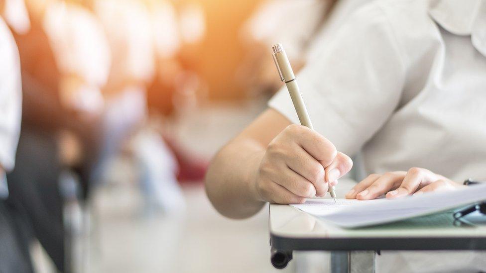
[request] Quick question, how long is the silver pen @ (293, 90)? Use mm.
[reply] About 140 mm.
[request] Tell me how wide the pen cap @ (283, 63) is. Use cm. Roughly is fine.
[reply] About 1 cm, judging by the image.
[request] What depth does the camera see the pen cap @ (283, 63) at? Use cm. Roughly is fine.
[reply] Depth: 70 cm.
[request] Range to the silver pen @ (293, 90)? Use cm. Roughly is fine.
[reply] 71 cm or so.
